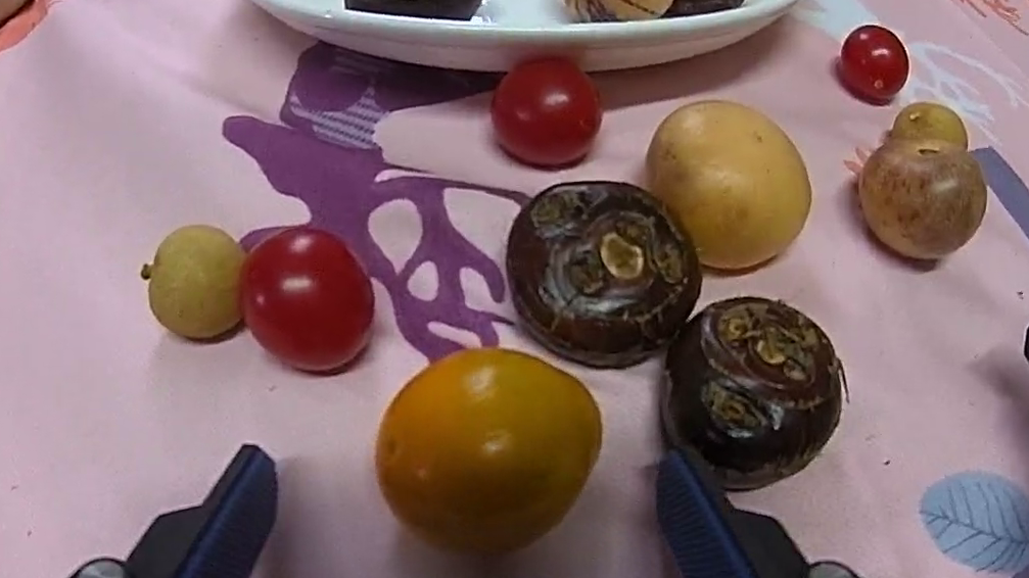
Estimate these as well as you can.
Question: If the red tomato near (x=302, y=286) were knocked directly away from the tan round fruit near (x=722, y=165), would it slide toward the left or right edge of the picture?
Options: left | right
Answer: left

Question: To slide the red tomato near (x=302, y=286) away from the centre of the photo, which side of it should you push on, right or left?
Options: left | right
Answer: right

